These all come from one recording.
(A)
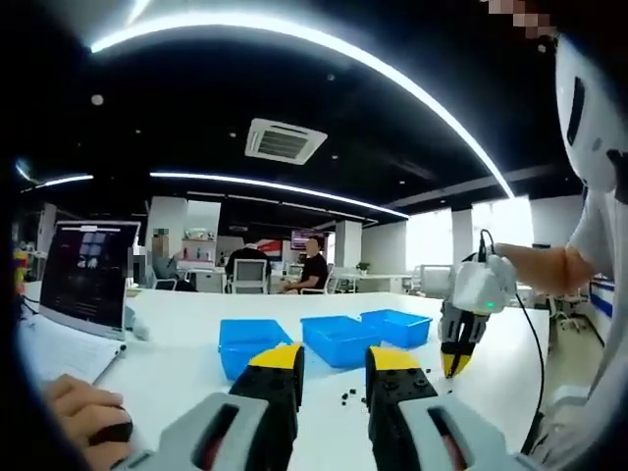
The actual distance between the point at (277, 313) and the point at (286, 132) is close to 2.23 m.
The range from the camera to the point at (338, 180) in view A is 3.82 m.
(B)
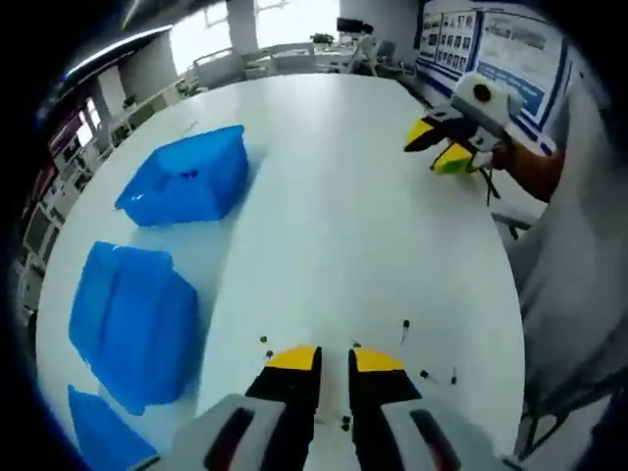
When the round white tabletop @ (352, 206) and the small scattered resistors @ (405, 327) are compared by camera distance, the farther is the round white tabletop.
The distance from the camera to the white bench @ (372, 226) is 0.19 m.
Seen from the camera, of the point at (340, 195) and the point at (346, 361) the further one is the point at (340, 195).
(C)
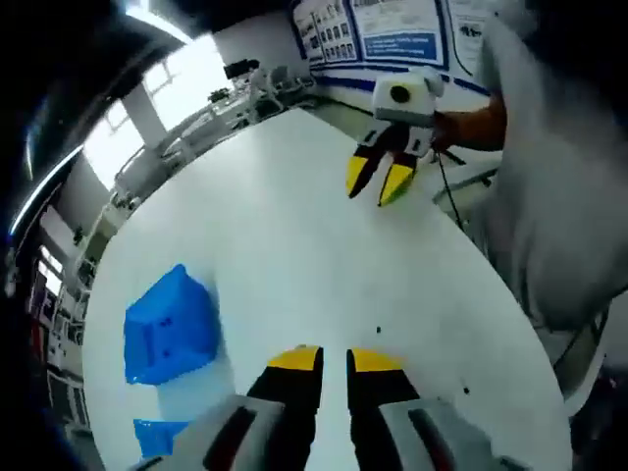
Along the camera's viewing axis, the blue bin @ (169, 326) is 0.22 m out.
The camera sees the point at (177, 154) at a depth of 1.29 m.
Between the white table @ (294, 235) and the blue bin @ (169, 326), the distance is 0.23 m.
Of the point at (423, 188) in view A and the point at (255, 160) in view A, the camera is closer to the point at (255, 160) in view A.
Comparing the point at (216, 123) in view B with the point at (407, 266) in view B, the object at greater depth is the point at (216, 123) in view B.
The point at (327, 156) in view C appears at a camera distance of 0.36 m.
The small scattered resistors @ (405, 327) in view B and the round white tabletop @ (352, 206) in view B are 0.12 m apart.
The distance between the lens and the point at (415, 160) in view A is 2.91 m.
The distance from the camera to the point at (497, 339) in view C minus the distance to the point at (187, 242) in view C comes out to -0.19 m.
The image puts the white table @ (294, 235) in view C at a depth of 0.26 m.
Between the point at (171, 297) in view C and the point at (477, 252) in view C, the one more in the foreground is the point at (477, 252) in view C.
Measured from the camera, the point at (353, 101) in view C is 2.19 m away.
